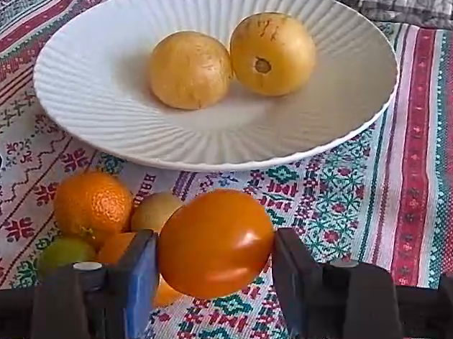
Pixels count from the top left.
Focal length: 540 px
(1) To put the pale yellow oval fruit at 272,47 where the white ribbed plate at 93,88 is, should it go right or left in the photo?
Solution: left
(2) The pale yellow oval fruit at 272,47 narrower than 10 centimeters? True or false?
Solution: true
